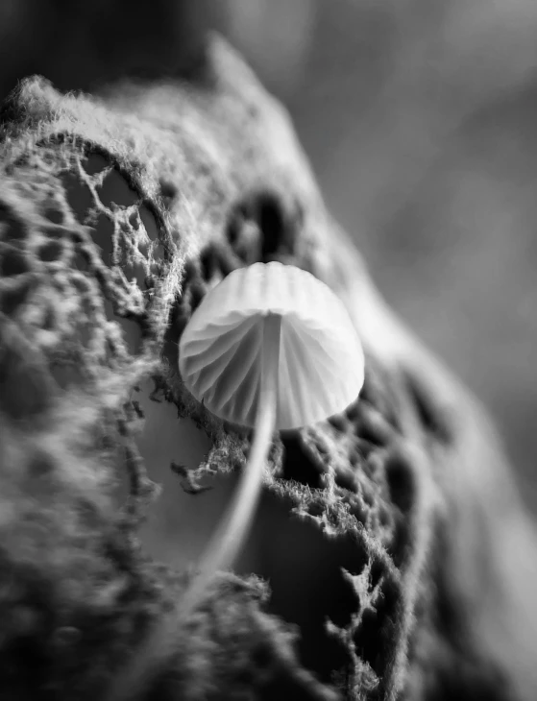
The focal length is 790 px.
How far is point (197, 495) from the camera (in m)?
0.029
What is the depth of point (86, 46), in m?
0.034
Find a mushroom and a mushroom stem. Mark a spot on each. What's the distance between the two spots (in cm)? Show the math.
Mushroom: at (265, 374), depth ≈ 2.9 cm
Mushroom stem: at (249, 481), depth ≈ 2.9 cm
Offset across the image ≈ 0.4 cm
Depth offset = 2.9 − 2.9 = 0.0 cm
Straight-line distance = √(offset across the image² + depth offset²) = √(0.4² + 0.0²) = 0.4 cm
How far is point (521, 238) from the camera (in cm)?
3.5
